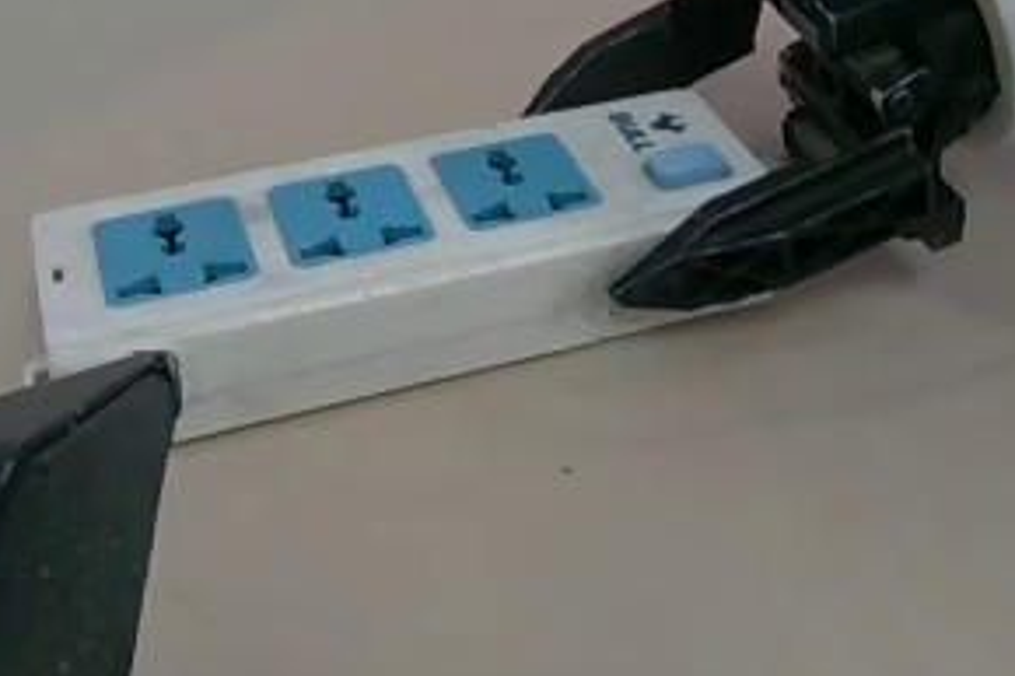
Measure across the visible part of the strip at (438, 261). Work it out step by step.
Physical size ≈ 15.2 cm
Opposite edges: (48, 339), (690, 211)
Size in the image = √((690 - 48)² + (339 - 211)²) = 655 px
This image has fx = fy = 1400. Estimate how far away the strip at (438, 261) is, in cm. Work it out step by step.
Distance = focal length · physical size / size in the image = 1400 · 15.2 / 655 = 32.5 cm
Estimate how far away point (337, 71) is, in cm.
44.3
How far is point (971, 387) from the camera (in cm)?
33.1
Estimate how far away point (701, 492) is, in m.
0.307
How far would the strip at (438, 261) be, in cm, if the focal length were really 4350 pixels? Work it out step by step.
Distance = focal length · physical size / size in the image = 4350 · 15.2 / 655 = 100.9 cm
